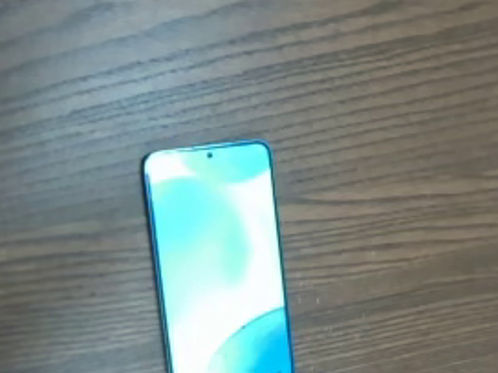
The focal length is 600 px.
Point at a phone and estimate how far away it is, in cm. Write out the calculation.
Pixel: (211, 180)
Opposite edges: (157, 289), (283, 274)
Apparent size = √((283 - 157)² + (289 - 274)²) = 127 px
True size ≈ 7.4 cm
Depth = focal length · true size / apparent size = 600 · 7.4 / 127 = 35.0 cm
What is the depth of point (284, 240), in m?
0.36
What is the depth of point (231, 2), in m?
0.35
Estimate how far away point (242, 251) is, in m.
0.35
